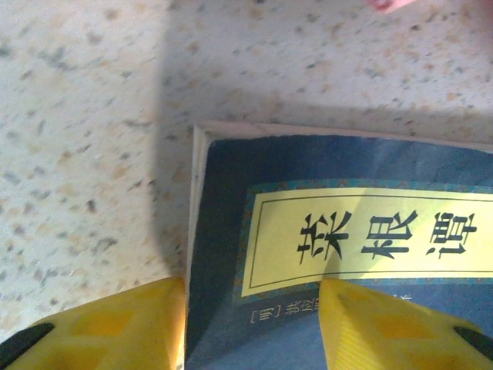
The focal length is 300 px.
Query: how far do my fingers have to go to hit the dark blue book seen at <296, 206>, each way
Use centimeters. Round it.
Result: 1 cm to the right / 3 cm up / 0 cm forward
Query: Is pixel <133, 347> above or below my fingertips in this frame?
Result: below
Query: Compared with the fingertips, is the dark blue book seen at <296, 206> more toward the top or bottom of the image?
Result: top
